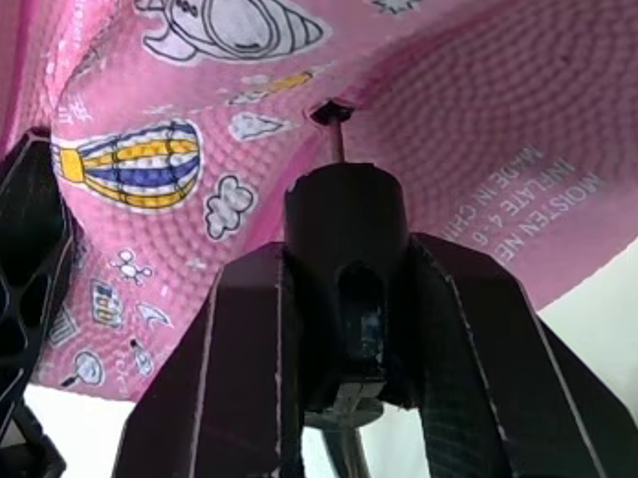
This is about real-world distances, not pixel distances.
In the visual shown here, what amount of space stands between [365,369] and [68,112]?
5.1 cm

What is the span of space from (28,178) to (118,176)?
0.02m

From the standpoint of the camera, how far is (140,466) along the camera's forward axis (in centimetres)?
6.1

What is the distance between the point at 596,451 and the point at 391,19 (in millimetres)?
44

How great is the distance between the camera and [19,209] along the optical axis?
0.362 feet

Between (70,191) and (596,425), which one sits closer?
(596,425)

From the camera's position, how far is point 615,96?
8.8 centimetres

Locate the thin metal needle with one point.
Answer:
(334, 134)

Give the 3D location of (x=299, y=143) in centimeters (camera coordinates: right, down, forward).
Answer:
(-0.3, -1.4, 10.7)

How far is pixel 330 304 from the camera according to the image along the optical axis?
3.50 inches

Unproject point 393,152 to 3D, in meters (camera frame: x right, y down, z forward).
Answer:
(0.011, -0.013, 0.110)

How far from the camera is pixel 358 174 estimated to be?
0.10m

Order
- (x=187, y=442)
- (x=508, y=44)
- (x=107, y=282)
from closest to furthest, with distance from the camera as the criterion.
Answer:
(x=187, y=442), (x=508, y=44), (x=107, y=282)

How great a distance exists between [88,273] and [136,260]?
0.045 feet

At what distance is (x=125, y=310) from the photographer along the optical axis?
0.12 metres

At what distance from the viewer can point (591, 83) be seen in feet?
0.29

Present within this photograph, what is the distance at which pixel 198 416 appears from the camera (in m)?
0.07
